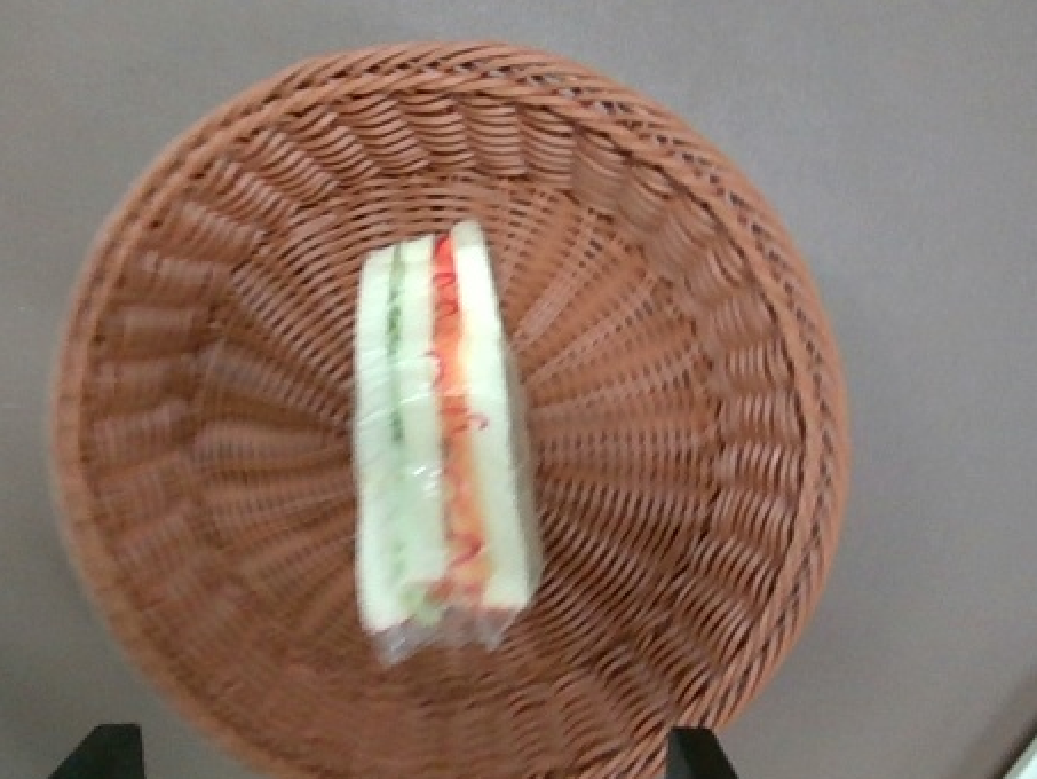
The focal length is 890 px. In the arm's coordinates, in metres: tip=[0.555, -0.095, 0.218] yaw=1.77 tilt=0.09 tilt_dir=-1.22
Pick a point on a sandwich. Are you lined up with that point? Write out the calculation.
Sandwich: at (440, 445)
Where the gripper would land: (463, 579)
Offset right in the image ~ -0.009 m
Offset up in the image ~ 0.035 m
Image right, in the arm's axes = (cos(yaw), sin(yaw)) = (cos(1.77), sin(1.77)) = (-0.198, 0.980)
Image up, in the arm's axes = (-sin(yaw), cos(yaw)) = (-0.980, -0.198)
Move = offset right * image right + offset up * image up = -0.009 * (-0.198, 0.980) + 0.035 * (-0.980, -0.198) = (-0.033, -0.016) m
New position = tip + move = (0.555, -0.095) + (-0.033, -0.016) = (0.522, -0.111) m
Distance to move = sqrt((-0.033)**2 + (-0.016)**2) = 0.037 m
Lined up (within 0.02 m)? 0.037 >= 0.02, so no
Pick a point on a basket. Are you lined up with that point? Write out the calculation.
Basket: at (745, 353)
Where the gripper would land: (463, 579)
Offset right in the image ~ 0.095 m
Offset up in the image ~ 0.058 m
Image right, in the arm's axes = (cos(yaw), sin(yaw)) = (cos(1.77), sin(1.77)) = (-0.198, 0.980)
Image up, in the arm's axes = (-sin(yaw), cos(yaw)) = (-0.980, -0.198)
Move = offset right * image right + offset up * image up = 0.095 * (-0.198, 0.980) + 0.058 * (-0.980, -0.198) = (-0.076, 0.082) m
New position = tip + move = (0.555, -0.095) + (-0.076, 0.082) = (0.479, -0.013) m
Distance to move = sqrt((-0.076)**2 + 0.082**2) = 0.112 m
Lined up (within 0.02 m)? 0.112 >= 0.02, so no
